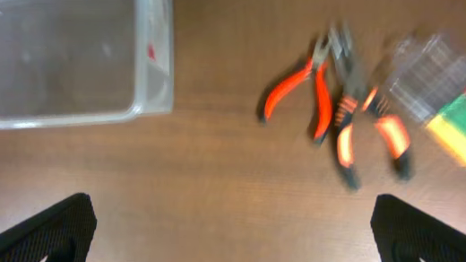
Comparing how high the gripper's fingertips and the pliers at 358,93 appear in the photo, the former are lower.
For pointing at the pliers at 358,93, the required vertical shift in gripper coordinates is down.
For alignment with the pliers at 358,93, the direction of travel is right.
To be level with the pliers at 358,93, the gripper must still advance 8.6 in.
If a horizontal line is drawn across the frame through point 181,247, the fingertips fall above it.
